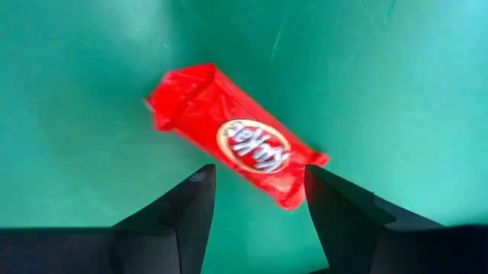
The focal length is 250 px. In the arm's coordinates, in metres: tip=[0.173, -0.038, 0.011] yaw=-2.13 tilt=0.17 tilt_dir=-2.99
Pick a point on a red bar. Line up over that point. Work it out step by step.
Red bar: pixel (237, 135)
Spot straight below the gripper: (260, 155)
Error right in the picture: about -0.011 m
Error up in the picture: about 0.012 m
Picture right, in the arm's axes = (cos(yaw), sin(yaw)) = (cos(-2.13), sin(-2.13)) = (-0.531, -0.848)
Picture up, in the arm's axes = (-sin(yaw), cos(yaw)) = (0.848, -0.531)
Move = error right * picture right + error up * picture up = -0.011 * (-0.531, -0.848) + 0.012 * (0.848, -0.531) = (0.016, 0.003) m
New position = tip + move = (0.173, -0.038) + (0.016, 0.003) = (0.189, -0.035) m
Distance to move = sqrt(0.016^2 + 0.003^2) = 0.016 m
Lined up to begin with (within 0.02 m)? 0.016 < 0.02, so yes
